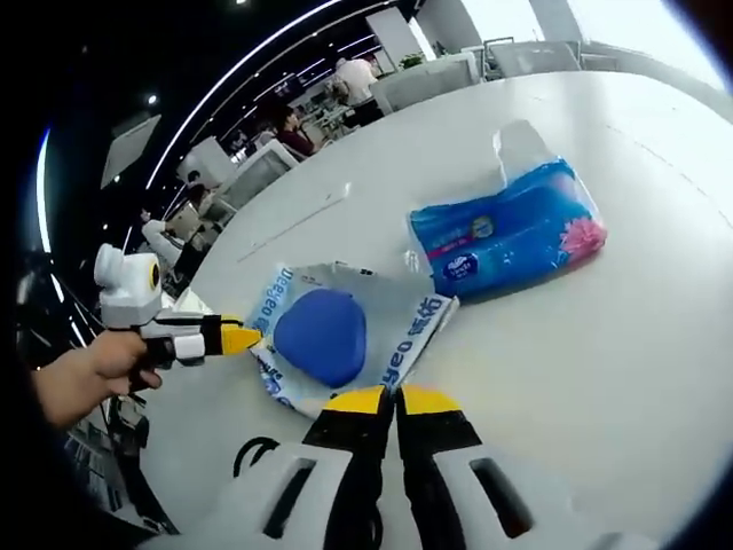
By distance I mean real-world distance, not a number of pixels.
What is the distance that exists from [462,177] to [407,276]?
162 millimetres

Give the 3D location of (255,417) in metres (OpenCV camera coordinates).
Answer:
(-0.127, 0.138, 0.184)

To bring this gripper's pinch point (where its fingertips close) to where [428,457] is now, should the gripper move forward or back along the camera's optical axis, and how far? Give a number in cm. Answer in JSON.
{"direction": "back", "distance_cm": 7.3}

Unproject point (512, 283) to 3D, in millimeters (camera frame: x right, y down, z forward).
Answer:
(86, 4, 147)

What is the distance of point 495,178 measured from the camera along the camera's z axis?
24.3 centimetres

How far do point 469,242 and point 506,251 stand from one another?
0.088 ft

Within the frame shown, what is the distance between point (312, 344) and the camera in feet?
0.631

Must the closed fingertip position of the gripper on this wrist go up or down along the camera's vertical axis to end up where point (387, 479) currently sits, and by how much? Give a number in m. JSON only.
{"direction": "down", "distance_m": 0.070}

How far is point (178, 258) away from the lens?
6.318ft

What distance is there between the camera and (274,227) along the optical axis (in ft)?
1.571

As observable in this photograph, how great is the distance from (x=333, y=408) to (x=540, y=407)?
0.367ft

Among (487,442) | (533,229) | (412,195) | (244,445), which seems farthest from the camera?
(412,195)

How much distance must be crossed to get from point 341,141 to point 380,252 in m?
0.732

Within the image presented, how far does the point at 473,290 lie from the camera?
156 millimetres

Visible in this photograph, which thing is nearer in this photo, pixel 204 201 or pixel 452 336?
pixel 452 336

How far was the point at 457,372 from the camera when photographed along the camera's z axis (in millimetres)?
140

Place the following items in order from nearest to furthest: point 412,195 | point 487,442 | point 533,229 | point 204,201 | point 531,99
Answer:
1. point 487,442
2. point 533,229
3. point 412,195
4. point 531,99
5. point 204,201

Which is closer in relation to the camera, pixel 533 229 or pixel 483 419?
pixel 483 419

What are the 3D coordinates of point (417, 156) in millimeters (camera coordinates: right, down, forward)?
(56, -209, 373)

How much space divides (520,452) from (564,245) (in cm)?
13.2

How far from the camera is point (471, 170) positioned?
27.5 centimetres

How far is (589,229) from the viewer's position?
0.391 ft

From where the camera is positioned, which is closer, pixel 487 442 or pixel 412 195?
pixel 487 442

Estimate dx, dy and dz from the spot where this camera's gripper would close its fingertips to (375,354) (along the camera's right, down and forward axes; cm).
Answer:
(-1.8, -0.1, 4.0)

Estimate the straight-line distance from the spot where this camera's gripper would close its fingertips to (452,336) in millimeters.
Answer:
49

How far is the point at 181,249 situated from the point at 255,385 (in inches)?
107.49

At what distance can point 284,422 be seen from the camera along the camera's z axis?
0.556 feet
